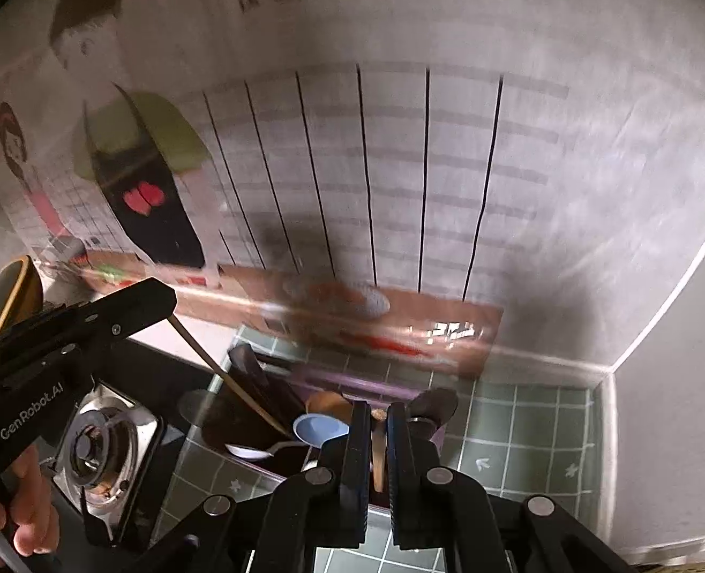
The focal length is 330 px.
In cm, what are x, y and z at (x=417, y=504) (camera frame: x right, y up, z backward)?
(1.5, -5.1, -6.4)

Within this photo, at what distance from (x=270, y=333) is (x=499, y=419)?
0.974 feet

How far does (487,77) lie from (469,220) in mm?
105

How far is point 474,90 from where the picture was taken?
15.5 cm

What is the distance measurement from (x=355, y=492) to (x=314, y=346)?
1.108 ft

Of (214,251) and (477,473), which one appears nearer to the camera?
(477,473)

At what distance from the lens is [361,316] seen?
0.347 meters

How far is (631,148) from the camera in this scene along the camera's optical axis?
5.21 inches

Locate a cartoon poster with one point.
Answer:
[140,177]

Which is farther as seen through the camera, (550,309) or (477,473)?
(477,473)

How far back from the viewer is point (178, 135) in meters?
0.241

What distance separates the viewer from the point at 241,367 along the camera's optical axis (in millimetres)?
269

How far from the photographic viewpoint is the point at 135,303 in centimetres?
13.8

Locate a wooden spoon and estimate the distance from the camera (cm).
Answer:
[328,402], 23.7 cm

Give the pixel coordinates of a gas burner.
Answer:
(92, 445)

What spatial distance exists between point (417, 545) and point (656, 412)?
0.266m

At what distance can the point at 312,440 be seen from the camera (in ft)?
0.748

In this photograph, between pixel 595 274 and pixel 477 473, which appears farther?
pixel 477 473

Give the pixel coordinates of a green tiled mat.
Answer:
(515, 445)

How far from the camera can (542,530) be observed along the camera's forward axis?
45 millimetres

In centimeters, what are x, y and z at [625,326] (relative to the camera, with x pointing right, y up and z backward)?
(25.1, -2.9, -22.6)

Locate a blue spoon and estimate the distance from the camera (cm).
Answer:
(317, 429), 23.0 cm
